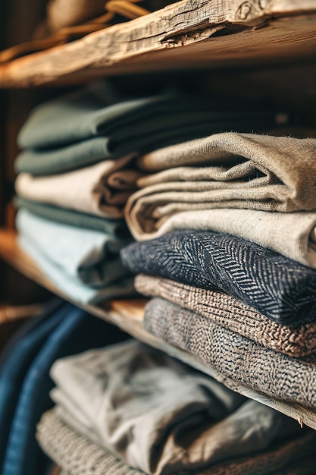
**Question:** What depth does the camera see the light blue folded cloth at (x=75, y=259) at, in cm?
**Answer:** Close to 124.9 centimeters.

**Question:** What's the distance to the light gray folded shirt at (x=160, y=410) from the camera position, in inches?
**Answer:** 43.4 inches from the camera.

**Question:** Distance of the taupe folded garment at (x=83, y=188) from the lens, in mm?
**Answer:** I'd estimate 1230 millimeters.

